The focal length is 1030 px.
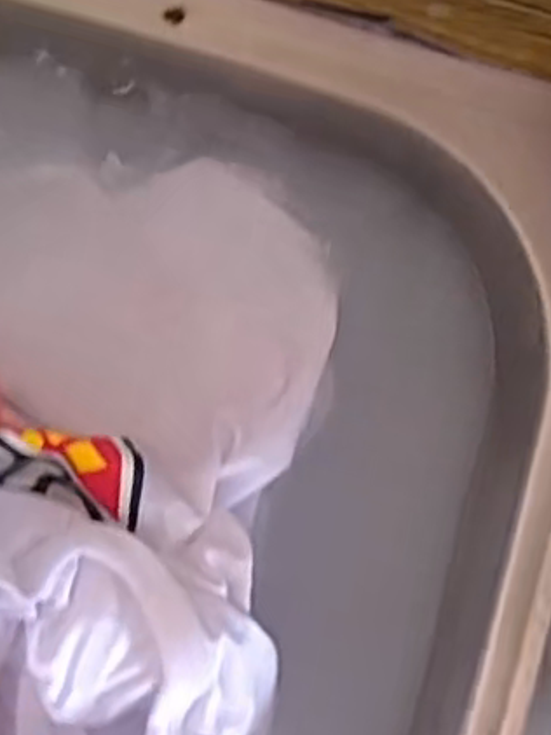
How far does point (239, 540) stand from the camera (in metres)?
0.404

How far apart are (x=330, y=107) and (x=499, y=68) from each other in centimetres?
6.8

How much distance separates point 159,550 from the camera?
398mm

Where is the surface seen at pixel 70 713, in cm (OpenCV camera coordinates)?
(-7.8, 12.9, 39.5)

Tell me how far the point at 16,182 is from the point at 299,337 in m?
0.147

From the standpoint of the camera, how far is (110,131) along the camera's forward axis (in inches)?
18.28

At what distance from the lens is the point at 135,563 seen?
1.247ft

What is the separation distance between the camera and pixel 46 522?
38.8 cm

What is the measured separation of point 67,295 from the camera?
1.481 ft

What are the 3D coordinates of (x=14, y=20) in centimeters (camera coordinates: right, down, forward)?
(-11.0, -14.7, 41.7)

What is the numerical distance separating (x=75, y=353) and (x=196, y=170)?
0.098 metres

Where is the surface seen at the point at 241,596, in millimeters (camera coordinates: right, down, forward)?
(-14, 85, 396)

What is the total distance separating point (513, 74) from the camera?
1.374 feet

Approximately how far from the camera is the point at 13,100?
1.495 ft

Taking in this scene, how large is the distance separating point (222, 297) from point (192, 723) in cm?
17.0

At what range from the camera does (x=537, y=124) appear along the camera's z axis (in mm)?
416
